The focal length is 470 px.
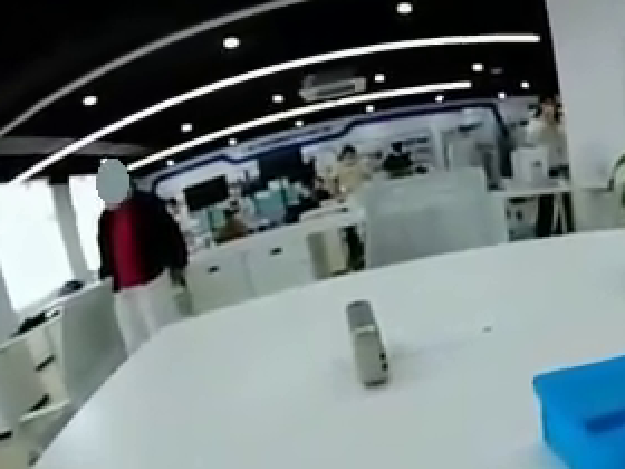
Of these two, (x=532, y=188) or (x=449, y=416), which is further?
(x=532, y=188)

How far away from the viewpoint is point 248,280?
2.829 metres

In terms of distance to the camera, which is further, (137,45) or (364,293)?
(137,45)

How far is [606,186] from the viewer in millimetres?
3058

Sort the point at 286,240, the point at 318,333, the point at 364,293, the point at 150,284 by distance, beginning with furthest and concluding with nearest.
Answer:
the point at 286,240 > the point at 150,284 > the point at 364,293 > the point at 318,333

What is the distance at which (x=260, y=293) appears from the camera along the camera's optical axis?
2832 mm

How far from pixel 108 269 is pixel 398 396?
8.063ft

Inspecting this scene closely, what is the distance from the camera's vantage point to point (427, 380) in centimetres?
47.5

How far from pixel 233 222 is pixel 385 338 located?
17.280 feet

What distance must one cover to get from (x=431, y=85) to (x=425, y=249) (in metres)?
4.395

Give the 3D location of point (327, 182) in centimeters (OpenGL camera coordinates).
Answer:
(15.2, 63.5, -572.9)

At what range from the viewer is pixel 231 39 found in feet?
12.806

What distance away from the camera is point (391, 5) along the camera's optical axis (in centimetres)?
412.2

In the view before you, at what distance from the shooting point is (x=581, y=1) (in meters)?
2.928

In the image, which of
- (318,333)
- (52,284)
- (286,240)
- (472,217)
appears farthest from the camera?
(52,284)

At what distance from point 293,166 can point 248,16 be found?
7.597 feet

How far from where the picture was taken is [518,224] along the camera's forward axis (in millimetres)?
3787

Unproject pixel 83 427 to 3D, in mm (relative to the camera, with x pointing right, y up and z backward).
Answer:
(-380, -259, -645)

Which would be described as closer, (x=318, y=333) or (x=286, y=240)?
(x=318, y=333)

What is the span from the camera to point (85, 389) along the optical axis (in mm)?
1677

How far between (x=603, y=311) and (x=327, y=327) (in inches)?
16.98

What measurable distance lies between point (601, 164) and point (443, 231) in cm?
212.4

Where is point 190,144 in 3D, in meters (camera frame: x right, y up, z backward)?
(-1.659, 1.280, -6.180)
